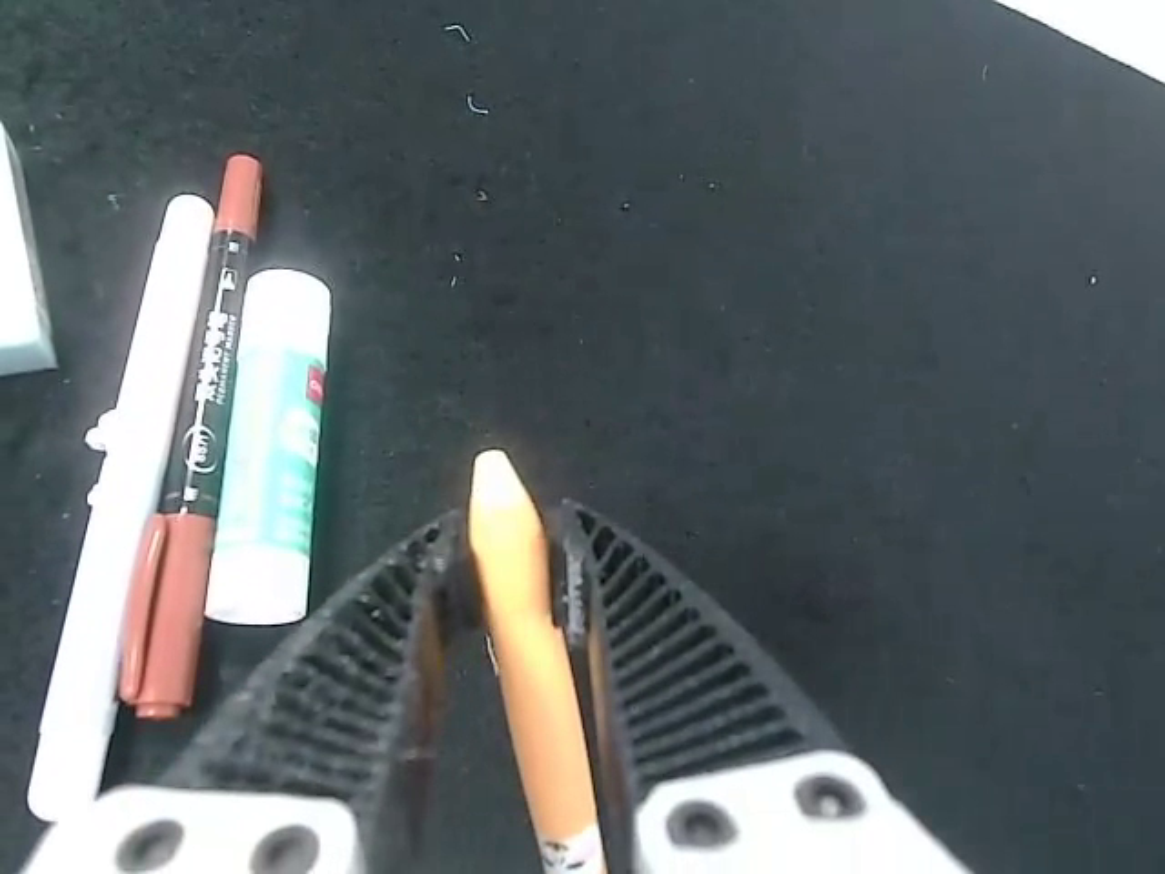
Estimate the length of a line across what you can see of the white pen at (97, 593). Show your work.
Physical span ≈ 13.9 cm
Edge pixels: (51, 820), (178, 197)
Span in pixels = √((178 - 51)² + (820 - 197)²) = 636 px
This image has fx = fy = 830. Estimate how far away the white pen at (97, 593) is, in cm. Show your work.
Distance = focal length · physical span / span in pixels = 830 · 13.9 / 636 = 18.1 cm
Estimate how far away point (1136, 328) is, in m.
0.309
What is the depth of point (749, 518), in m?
0.228
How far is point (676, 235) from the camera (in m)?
0.263
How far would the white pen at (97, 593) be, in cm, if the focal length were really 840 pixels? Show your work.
Distance = focal length · physical span / span in pixels = 840 · 13.9 / 636 = 18.4 cm
